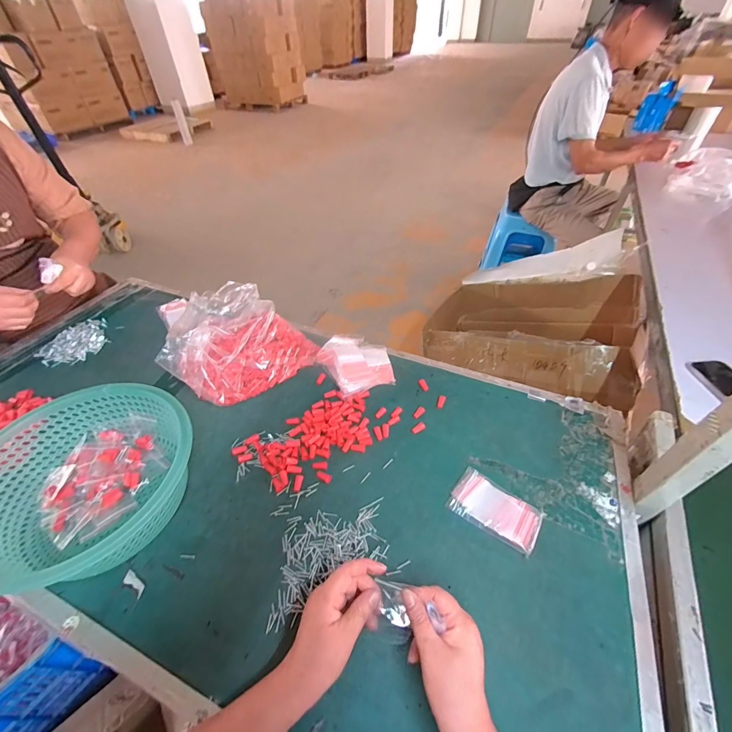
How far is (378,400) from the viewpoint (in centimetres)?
65.1

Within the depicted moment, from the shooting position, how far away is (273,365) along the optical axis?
669 mm

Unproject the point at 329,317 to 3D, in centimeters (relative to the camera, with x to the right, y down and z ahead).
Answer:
(-22.8, -30.2, 215.9)

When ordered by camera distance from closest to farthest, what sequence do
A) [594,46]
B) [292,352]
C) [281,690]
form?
1. [281,690]
2. [292,352]
3. [594,46]

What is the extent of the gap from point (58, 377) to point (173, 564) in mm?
522

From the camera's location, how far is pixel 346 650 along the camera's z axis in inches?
13.18

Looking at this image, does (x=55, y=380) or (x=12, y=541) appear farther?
(x=55, y=380)

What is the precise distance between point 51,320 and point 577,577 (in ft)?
3.851

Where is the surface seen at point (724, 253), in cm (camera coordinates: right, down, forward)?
(123.4, -38.7, 120.2)

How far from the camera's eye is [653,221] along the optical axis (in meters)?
1.407

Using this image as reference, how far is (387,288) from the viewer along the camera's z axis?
231.1 centimetres

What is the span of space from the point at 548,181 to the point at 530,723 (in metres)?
1.883

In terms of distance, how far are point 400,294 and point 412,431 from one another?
176.3 centimetres

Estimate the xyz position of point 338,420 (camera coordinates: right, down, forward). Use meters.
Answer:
(-0.047, 0.094, 0.604)

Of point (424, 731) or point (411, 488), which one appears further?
point (411, 488)

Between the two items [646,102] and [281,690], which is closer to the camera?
[281,690]

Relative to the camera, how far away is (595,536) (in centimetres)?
47.6

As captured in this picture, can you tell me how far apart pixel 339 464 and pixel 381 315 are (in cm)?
167.6

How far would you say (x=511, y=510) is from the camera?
487mm

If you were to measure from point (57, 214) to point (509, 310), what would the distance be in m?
1.524

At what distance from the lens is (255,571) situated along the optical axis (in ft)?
1.475

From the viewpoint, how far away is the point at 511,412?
0.630 metres

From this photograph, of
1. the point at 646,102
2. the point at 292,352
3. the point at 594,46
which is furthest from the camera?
the point at 646,102
